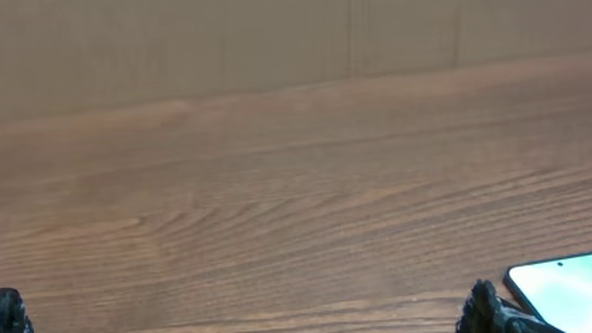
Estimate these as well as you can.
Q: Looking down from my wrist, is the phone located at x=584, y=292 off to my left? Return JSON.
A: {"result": false}
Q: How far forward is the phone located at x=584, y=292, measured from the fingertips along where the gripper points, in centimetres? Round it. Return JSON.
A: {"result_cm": 14}
